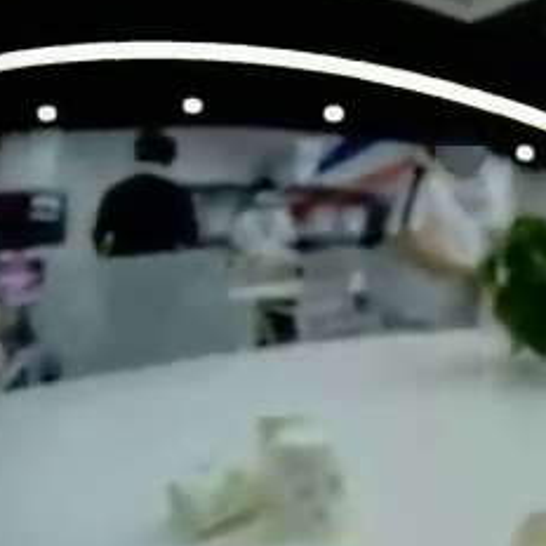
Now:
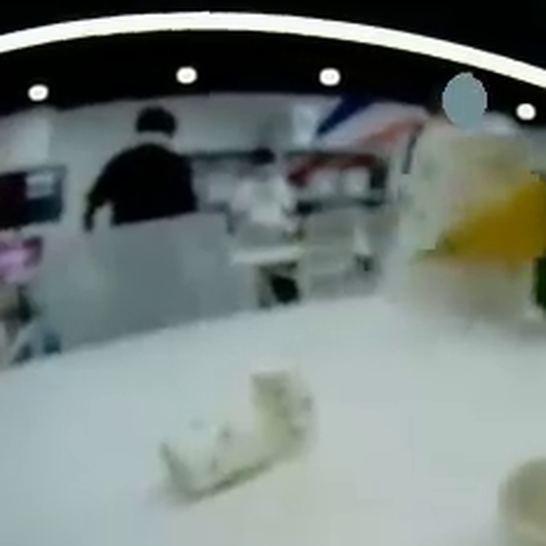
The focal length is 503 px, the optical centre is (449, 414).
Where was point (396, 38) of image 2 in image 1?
[400, 77]
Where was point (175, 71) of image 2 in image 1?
[182, 101]
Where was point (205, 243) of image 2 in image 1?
[205, 280]
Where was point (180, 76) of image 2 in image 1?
[186, 106]
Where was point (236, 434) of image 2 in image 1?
[243, 477]
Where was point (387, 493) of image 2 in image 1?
[391, 538]
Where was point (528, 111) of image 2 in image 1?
[527, 153]
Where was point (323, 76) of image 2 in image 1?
[327, 112]
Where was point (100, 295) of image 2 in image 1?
[103, 325]
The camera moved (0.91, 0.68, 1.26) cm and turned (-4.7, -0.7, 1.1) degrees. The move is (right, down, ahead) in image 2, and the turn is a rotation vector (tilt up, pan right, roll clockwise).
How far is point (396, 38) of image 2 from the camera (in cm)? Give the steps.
In image 1: (400, 77)
Lens distortion: too large to triangulate
Depth by eye ≈ 331.2 cm
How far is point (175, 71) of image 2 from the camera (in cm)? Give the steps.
In image 1: (182, 101)
Lens distortion: too large to triangulate
Depth by eye ≈ 357.2 cm
